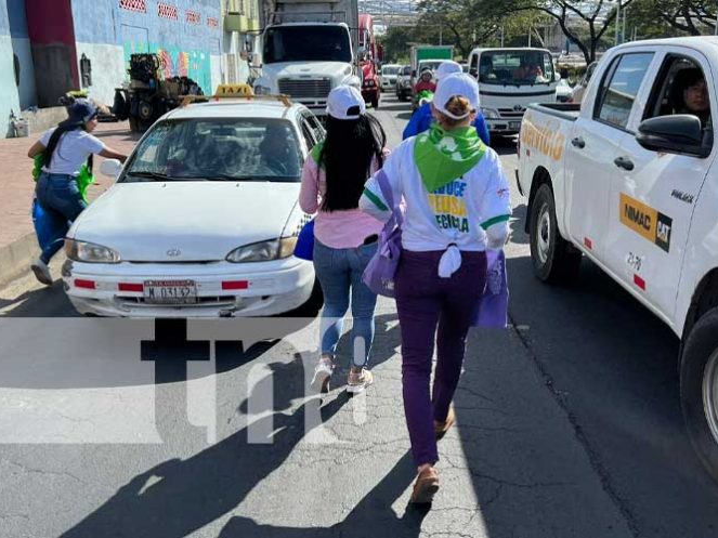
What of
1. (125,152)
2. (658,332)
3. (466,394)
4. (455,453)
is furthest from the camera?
(125,152)

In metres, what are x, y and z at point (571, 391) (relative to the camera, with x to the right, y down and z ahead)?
(1.27, 0.73, 4.63)

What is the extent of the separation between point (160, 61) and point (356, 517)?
21.4m

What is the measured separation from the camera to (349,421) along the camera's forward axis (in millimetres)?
4308

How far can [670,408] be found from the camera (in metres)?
4.38

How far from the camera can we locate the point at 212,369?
198 inches

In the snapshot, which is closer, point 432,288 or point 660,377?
point 432,288

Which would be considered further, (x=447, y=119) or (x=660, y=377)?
(x=660, y=377)

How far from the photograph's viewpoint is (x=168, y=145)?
656 centimetres

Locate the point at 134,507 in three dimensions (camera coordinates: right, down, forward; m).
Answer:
(-1.00, 1.07, 3.46)

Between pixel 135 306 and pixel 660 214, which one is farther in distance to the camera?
pixel 135 306

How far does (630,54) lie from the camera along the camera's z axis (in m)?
5.42

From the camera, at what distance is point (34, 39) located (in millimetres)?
19858

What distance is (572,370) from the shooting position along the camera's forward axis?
4936 mm

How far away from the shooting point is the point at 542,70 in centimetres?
1792

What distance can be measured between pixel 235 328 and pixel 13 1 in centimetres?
1679

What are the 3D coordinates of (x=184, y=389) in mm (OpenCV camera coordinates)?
(-1066, 735, 4722)

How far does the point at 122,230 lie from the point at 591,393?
323cm

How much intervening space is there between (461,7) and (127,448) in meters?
62.7

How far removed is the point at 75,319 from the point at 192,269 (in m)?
1.59

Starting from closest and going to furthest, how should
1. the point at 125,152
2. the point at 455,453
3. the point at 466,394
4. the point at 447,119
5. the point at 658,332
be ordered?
the point at 447,119 → the point at 455,453 → the point at 466,394 → the point at 658,332 → the point at 125,152

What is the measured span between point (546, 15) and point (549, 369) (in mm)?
48807

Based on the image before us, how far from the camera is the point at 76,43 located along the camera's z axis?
66.7 feet
